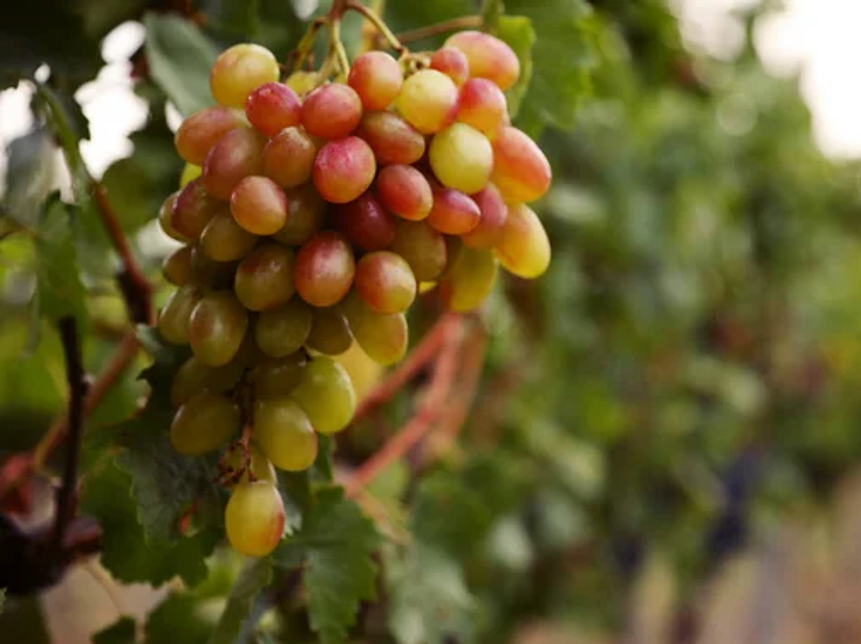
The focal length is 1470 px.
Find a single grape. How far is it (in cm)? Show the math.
Location: (254, 518)
Endpoints: (253, 557), (258, 481)
Size in pixels = √((258 − 253)² + (557 − 481)²) = 76 px
Physical size ≈ 2.5 cm
Depth = focal length × physical size ÷ size in pixels = 1470 × 2.5 ÷ 76 = 48.4 cm
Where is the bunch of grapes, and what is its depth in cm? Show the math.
Location: (333, 241)
Endpoints: (190, 450), (471, 31)
Size in pixels = √((471 − 190)² + (450 − 31)²) = 505 px
Physical size ≈ 16.9 cm
Depth = focal length × physical size ÷ size in pixels = 1470 × 16.9 ÷ 505 = 49.2 cm
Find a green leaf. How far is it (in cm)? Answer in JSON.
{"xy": [335, 564], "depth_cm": 56.2}
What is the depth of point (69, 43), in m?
0.573
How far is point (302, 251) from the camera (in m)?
0.481
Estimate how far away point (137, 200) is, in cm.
69.5
